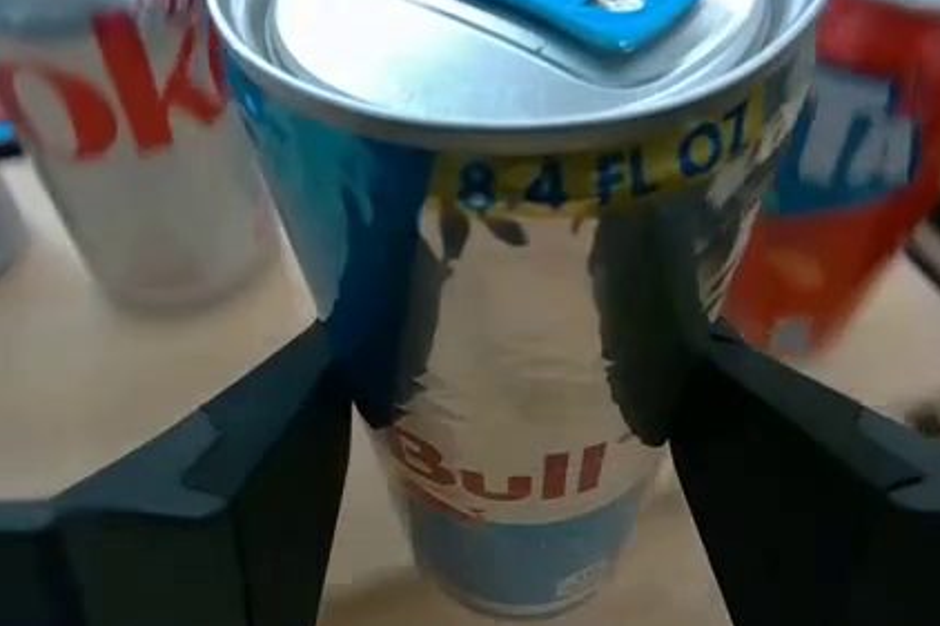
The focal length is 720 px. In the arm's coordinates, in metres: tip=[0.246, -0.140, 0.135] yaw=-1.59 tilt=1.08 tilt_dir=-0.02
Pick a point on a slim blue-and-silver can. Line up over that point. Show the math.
Slim blue-and-silver can: at (524, 170)
Spot straight below the gripper: (525, 355)
Error right in the picture ≈ -0.005 m
Error up in the picture ≈ -0.018 m (as if seen from straight overhead; perspective puts the point's pixel above the landing spot)
Picture right, in the arm's axes = (cos(yaw), sin(yaw)) = (cos(-1.59), sin(-1.59)) = (-0.019, -1.000)
Picture up, in the arm's axes = (-sin(yaw), cos(yaw)) = (1.000, -0.019)
Move = error right × picture right + error up × picture up = -0.005 × (-0.019, -1.000) + (-0.018) × (1.000, -0.019) = (-0.018, 0.005) m
Target = tip + move = (0.246, -0.140) + (-0.018, 0.005) = (0.228, -0.135) m
Length of the move = √((-0.018)² + 0.005²) = 0.019 m
Lined up before the move (within 0.02 m)? 0.019 < 0.02, so yes
